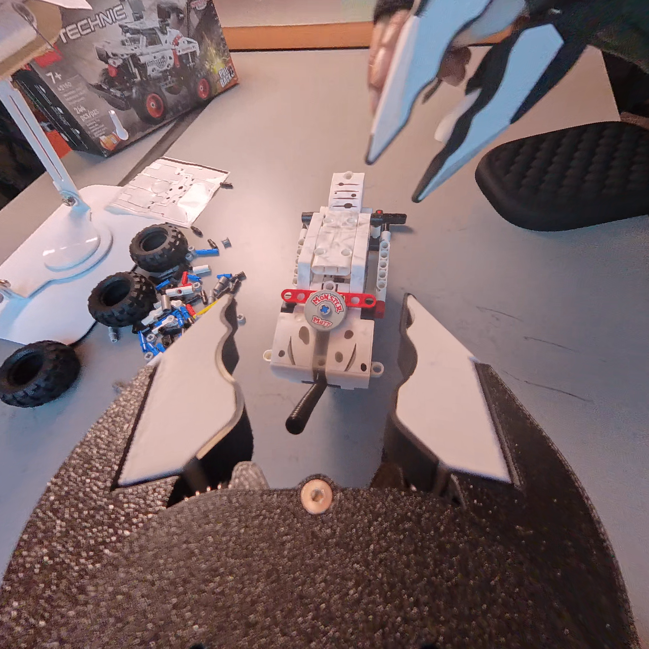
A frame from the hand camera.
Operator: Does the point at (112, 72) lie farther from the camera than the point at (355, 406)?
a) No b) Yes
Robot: b) Yes
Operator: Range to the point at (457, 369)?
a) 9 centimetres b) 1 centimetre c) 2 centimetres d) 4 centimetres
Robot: a) 9 centimetres
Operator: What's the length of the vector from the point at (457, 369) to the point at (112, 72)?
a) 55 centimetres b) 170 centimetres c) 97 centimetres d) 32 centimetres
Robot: a) 55 centimetres
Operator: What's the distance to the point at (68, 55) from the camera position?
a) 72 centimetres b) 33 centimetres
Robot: b) 33 centimetres
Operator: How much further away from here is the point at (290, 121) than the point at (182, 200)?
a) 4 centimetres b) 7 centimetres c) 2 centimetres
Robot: b) 7 centimetres
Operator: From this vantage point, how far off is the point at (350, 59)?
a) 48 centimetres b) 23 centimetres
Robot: a) 48 centimetres
